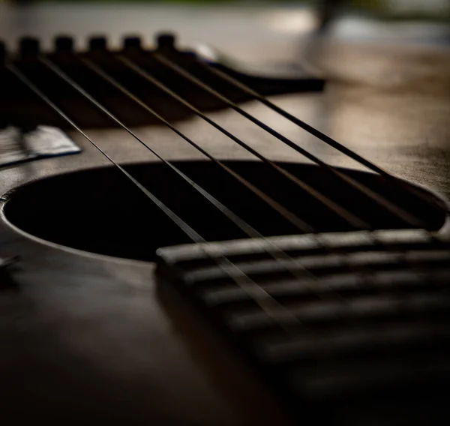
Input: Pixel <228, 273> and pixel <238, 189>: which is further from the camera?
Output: pixel <238, 189>
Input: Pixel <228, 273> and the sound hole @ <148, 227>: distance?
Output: 11.9 centimeters
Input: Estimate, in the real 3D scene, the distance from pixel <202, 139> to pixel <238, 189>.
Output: 1.4 centimeters
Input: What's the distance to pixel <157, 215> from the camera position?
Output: 27.5 centimeters
